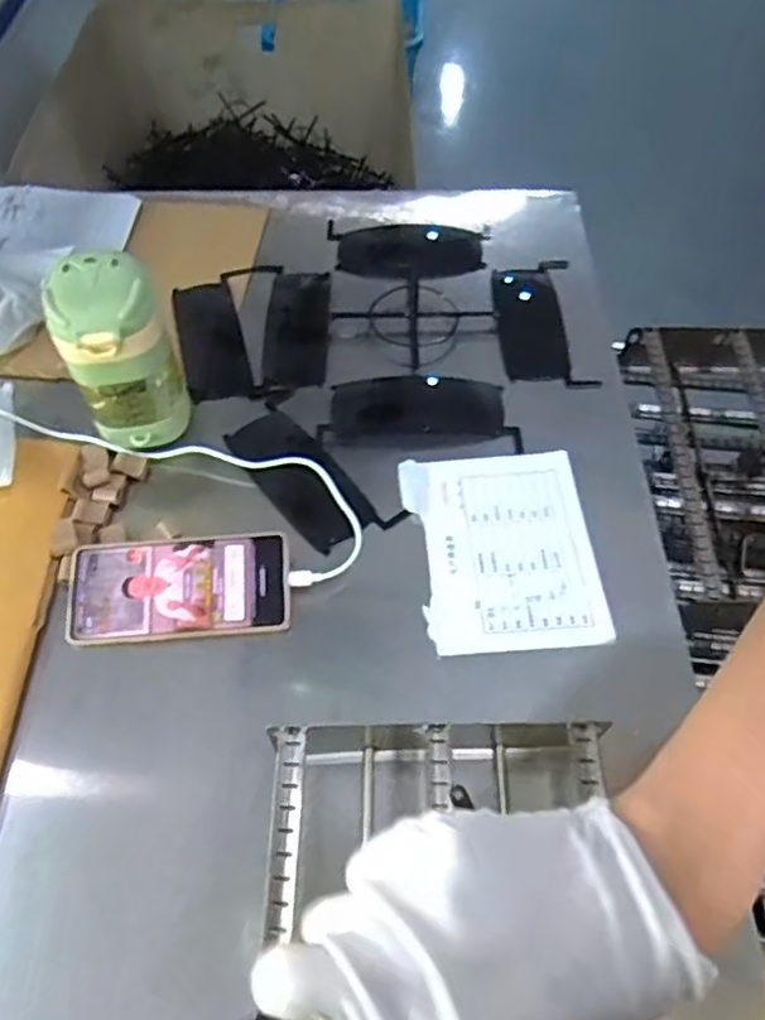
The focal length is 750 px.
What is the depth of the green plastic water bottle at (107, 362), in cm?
59.8
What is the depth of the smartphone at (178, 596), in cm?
56.1
